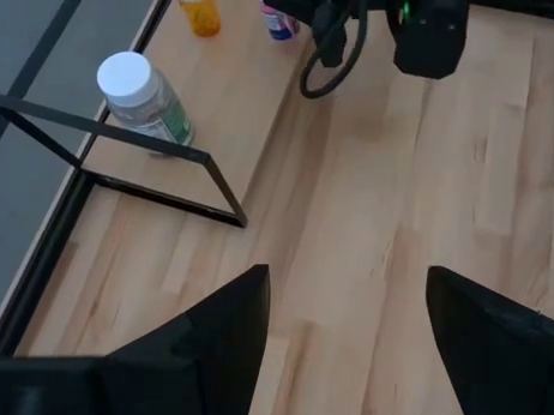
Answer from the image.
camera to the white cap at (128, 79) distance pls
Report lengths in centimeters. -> 35.2 cm
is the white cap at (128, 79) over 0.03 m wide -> yes
